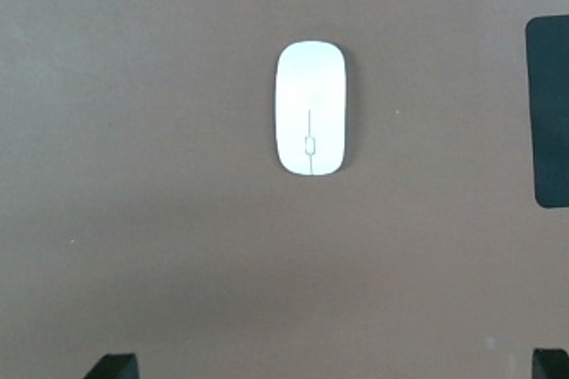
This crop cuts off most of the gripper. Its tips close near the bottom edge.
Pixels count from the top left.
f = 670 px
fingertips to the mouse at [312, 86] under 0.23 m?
no

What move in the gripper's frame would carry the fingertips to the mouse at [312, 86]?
left by 0.047 m / up by 0.049 m / forward by 0.393 m

